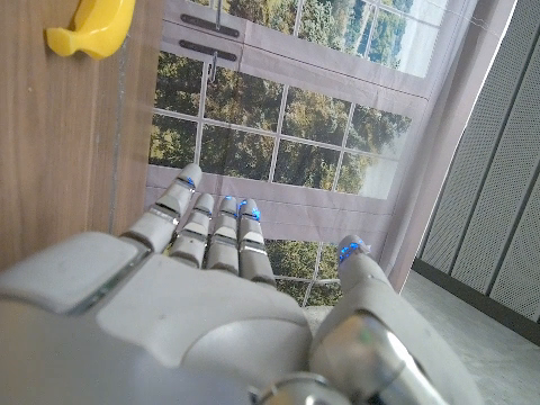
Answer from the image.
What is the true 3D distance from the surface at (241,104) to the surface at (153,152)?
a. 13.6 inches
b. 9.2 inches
b

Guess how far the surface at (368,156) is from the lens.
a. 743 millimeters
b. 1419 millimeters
a

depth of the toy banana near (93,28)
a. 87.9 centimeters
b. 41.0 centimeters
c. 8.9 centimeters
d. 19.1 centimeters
d

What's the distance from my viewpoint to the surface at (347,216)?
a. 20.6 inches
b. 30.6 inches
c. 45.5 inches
b

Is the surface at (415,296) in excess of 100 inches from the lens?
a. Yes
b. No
b

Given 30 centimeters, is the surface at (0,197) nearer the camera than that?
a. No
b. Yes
b

